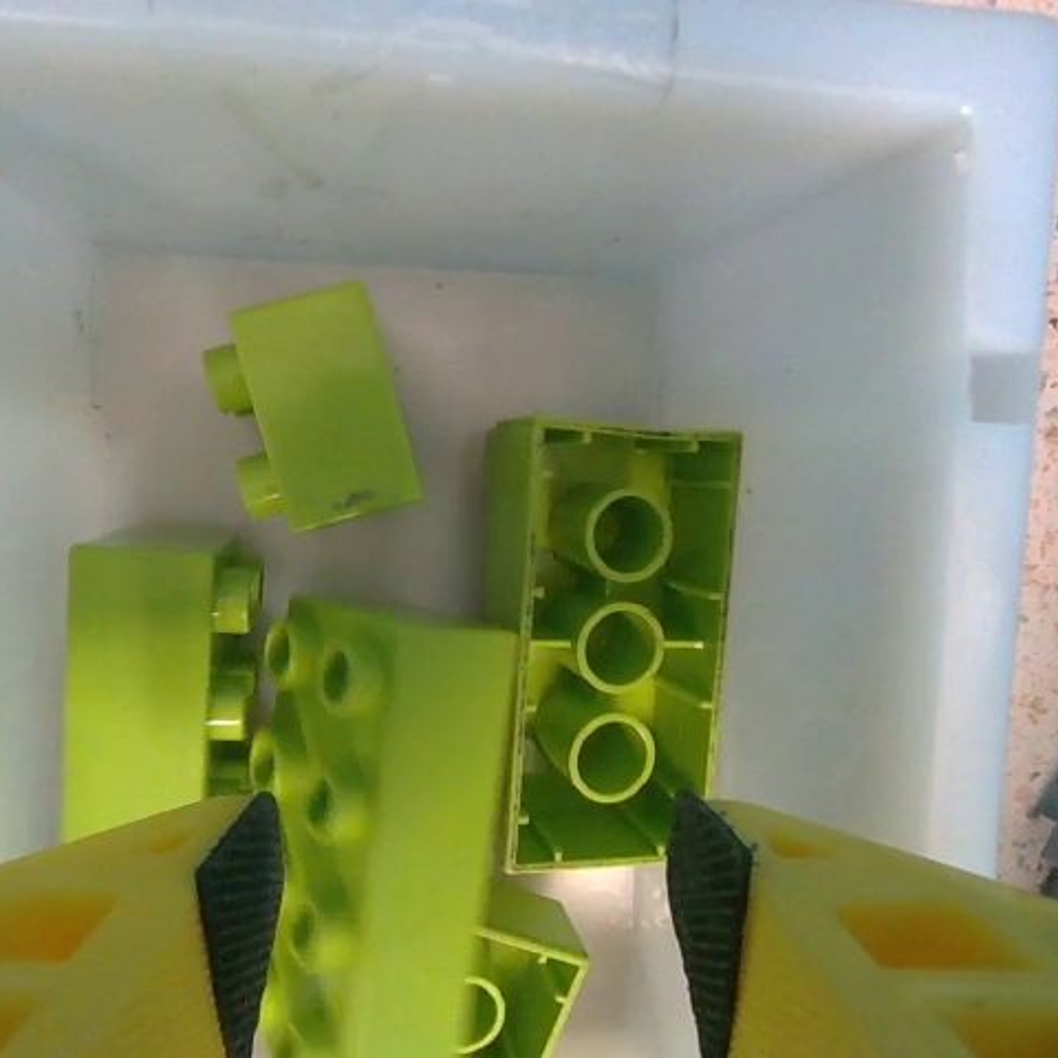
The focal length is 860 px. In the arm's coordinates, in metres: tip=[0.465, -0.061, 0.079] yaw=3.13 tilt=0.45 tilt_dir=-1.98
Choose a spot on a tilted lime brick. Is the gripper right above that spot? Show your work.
Tilted lime brick: at (400, 818)
Where the gripper would land: (448, 777)
Error right in the image ≈ -0.006 m
Error up in the image ≈ -0.005 m
Image right, in the arm's axes = (cos(yaw), sin(yaw)) = (cos(3.13), sin(3.13)) = (-1.000, 0.012)
Image up, in the arm's axes = (-sin(yaw), cos(yaw)) = (-0.012, -1.000)
Move = error right · image right + error up · image up = -0.006 · (-1.000, 0.012) + (-0.005) · (-0.012, -1.000) = (0.006, 0.005) m
Goal = tip + move = (0.465, -0.061) + (0.006, 0.005) = (0.471, -0.056) m
Distance to move = √(0.006² + 0.005²) = 0.008 m
Lined up (within 0.02 m)? 0.008 < 0.02, so yes
